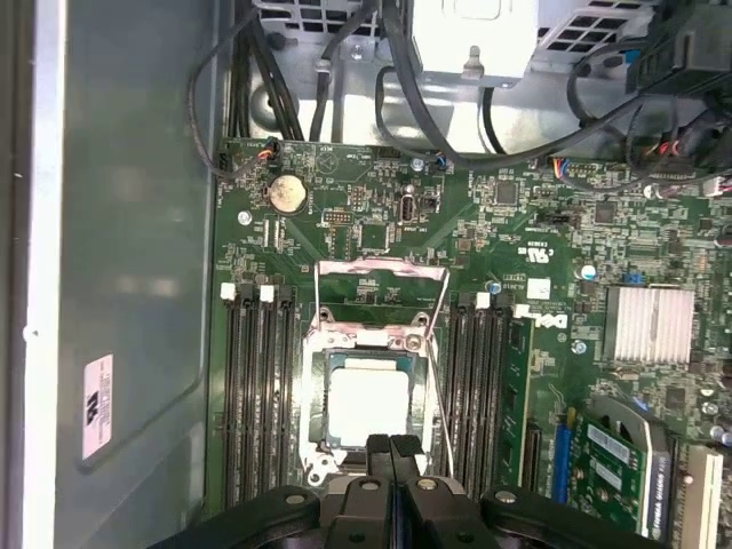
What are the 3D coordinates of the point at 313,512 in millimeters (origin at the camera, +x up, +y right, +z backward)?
(-51, -11, -100)

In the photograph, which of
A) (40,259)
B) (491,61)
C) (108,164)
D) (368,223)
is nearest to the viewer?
(40,259)

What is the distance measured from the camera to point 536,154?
24.8cm

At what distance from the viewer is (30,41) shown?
10.3 cm

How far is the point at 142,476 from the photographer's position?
0.609 ft

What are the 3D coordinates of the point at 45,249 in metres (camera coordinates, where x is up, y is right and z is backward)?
(0.007, -0.075, -0.105)

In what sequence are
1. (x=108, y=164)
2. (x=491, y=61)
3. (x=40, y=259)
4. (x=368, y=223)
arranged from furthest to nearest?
(x=368, y=223), (x=491, y=61), (x=108, y=164), (x=40, y=259)

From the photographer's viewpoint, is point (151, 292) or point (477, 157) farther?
point (477, 157)

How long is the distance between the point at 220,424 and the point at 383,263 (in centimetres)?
13.1

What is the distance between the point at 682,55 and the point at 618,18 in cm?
5.8

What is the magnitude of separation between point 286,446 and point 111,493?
112 millimetres

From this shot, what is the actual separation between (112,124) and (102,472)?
4.59 inches

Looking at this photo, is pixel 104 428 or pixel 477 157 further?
pixel 477 157

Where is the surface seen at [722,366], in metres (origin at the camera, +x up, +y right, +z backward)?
(-0.051, 0.215, -0.269)

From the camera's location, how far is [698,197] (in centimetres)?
26.3

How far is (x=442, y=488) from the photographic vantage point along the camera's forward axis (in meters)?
0.107

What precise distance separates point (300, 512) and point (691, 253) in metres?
0.275

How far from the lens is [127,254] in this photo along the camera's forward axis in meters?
0.161

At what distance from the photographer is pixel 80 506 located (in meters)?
0.140

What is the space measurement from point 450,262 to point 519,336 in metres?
0.056

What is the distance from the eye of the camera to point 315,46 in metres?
0.267

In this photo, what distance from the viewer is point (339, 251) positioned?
0.847ft

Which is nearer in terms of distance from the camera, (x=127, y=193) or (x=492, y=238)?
(x=127, y=193)
